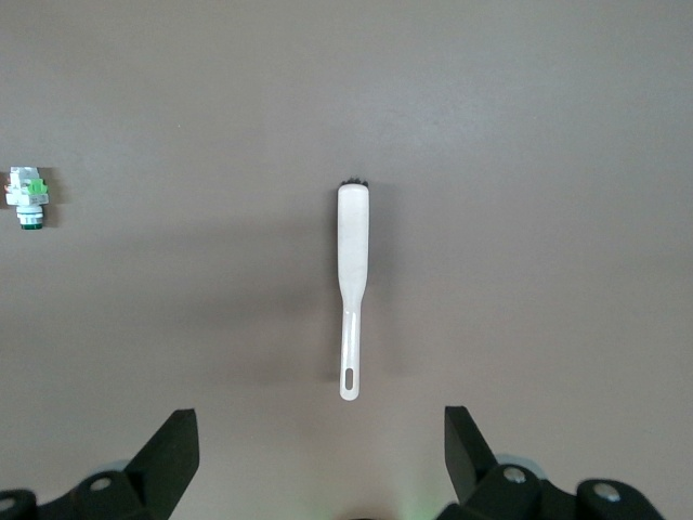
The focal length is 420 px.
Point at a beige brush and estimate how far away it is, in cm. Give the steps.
Location: (352, 272)
Edge pixels: (352, 182), (352, 400)
Size in the image = 400 - 182 = 218 px
Actual size ≈ 30.1 cm
Distance from the camera = focal length * actual size / size in the image = 420 * 30.1 / 218 = 58.0 cm
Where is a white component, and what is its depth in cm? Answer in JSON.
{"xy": [27, 197], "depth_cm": 54.6}
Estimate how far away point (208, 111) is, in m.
0.545
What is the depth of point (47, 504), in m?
0.103
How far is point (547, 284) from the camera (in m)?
0.586
